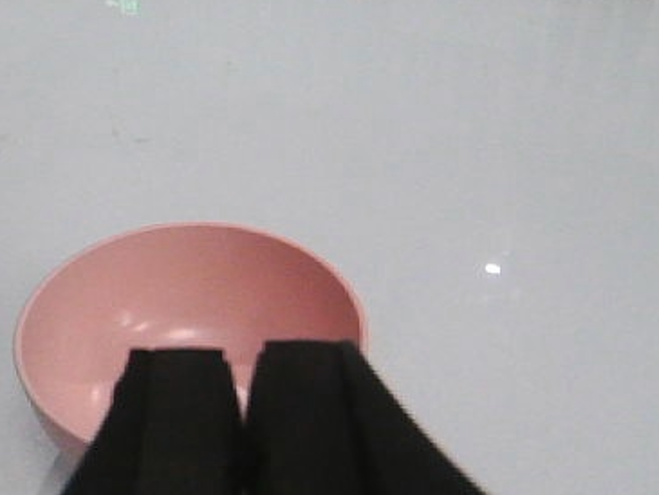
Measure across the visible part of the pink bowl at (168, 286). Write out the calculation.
Physical size ≈ 14.0 cm
Opposite edges: (19, 369), (335, 272)
Size in the image = √((335 - 19)² + (369 - 272)²) = 331 px
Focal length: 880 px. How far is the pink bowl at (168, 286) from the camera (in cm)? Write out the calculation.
Depth = focal length × physical size / size in the image = 880 × 14.0 / 331 = 37.2 cm
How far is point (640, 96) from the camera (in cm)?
63.6
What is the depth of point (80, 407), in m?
0.366
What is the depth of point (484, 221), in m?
0.505
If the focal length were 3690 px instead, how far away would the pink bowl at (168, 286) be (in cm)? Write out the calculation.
Depth = focal length × physical size / size in the image = 3690 × 14.0 / 331 = 156.1 cm
